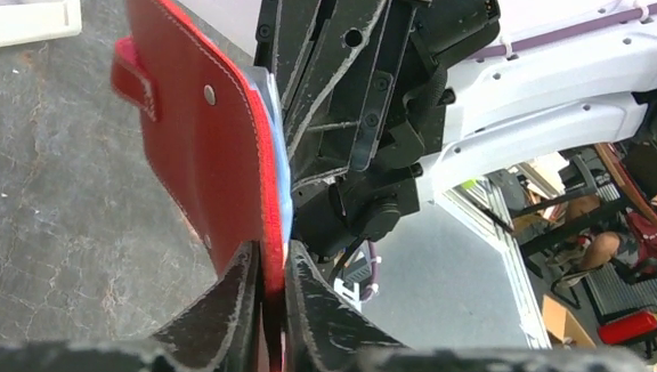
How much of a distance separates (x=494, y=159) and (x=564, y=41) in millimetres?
106

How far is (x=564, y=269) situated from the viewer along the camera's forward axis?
3817 mm

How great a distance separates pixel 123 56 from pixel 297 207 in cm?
34.8

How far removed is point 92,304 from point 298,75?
231 mm

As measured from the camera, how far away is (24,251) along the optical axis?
309 mm

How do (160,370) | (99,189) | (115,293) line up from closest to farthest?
(160,370), (115,293), (99,189)

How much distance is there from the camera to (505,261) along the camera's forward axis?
94.0 cm

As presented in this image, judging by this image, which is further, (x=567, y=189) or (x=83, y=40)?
(x=567, y=189)

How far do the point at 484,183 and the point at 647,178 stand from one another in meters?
2.601

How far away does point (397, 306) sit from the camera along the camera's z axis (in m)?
0.596

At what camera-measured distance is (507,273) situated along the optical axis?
2.972 feet

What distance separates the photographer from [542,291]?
137.54 inches

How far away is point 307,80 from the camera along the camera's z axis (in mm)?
200

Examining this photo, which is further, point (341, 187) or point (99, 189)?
point (341, 187)

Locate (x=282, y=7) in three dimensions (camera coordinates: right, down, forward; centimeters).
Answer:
(-2.1, -7.9, 21.7)

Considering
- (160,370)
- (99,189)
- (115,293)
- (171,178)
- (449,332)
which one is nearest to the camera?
(160,370)

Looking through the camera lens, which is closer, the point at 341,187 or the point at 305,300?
the point at 305,300

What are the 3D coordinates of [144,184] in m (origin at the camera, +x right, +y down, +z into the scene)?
(-0.162, -0.001, 0.418)

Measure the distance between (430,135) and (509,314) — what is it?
1.780ft

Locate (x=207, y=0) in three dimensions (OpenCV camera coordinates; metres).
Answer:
(-0.165, -0.251, 0.654)

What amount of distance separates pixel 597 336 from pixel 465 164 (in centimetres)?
385.2

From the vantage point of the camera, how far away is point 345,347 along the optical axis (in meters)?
0.075

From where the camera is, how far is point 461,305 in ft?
2.345
